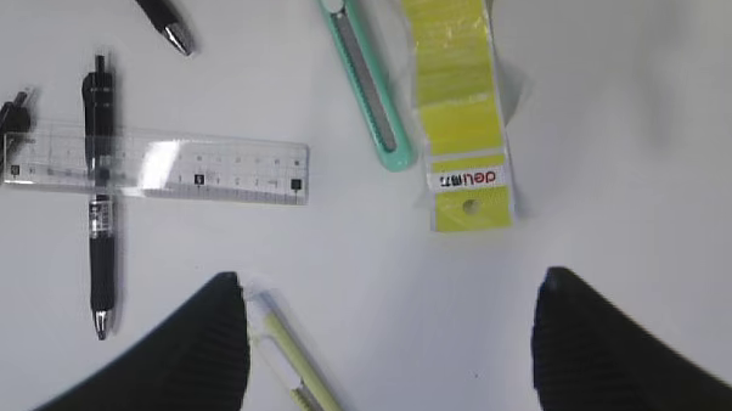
Best lateral move for the gripper to line up with the yellow knife @ (311,392): left.
Gripper direction (vertical, image) to get away from the yellow knife @ (311,392): up.
The answer for where the yellow knife @ (311,392) is vertically in the image relative to the waste paper @ (452,63) is down.
Horizontal move in the image needed to bring the waste paper @ (452,63) to the yellow knife @ (311,392): left.
